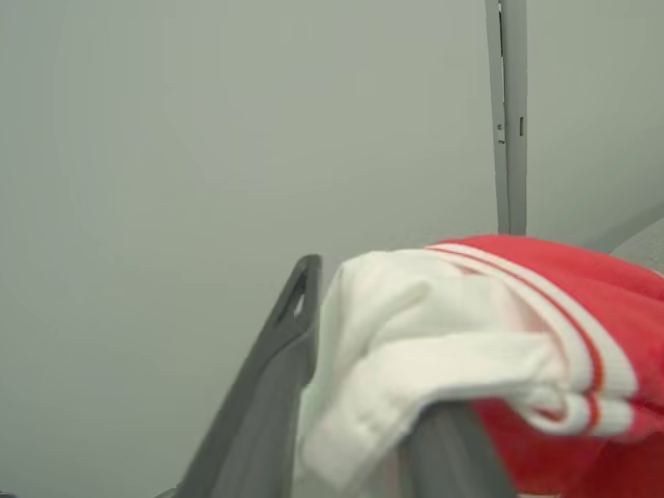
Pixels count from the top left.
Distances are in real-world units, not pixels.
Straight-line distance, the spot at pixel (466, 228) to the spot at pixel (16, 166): 29 in.
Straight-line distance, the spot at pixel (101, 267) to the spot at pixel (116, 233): 2 in.
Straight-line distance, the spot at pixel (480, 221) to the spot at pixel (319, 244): 14 in.
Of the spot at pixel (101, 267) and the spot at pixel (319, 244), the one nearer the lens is the spot at pixel (101, 267).
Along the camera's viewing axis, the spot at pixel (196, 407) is 28 in out.
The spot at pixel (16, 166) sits 19 in from the camera.
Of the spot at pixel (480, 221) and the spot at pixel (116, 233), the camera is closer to the spot at pixel (116, 233).
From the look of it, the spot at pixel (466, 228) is 32 in from the camera.
